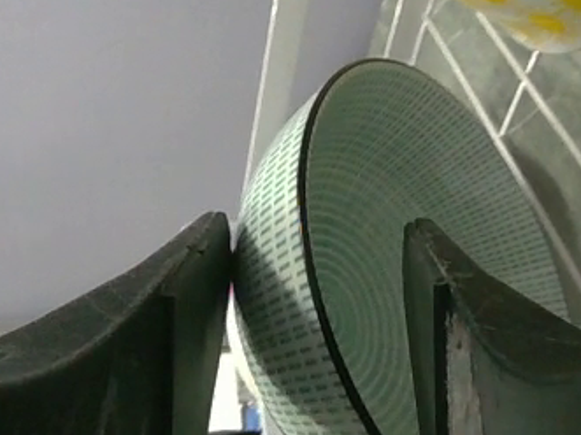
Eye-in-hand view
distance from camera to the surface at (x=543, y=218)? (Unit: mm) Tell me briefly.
The surface at (x=543, y=218) has a depth from the camera of 279 mm.

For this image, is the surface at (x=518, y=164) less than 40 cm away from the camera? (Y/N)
Y

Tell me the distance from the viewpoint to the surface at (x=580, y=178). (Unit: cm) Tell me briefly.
The depth of the surface at (x=580, y=178) is 25.4 cm.

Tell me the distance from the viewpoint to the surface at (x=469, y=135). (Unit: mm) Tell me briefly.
Measured from the camera, the surface at (x=469, y=135) is 204 mm away.

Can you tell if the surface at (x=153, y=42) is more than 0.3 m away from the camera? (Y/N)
Y

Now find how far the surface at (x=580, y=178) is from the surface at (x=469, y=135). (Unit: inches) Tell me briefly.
The surface at (x=469, y=135) and the surface at (x=580, y=178) sit about 3.0 in from each other.

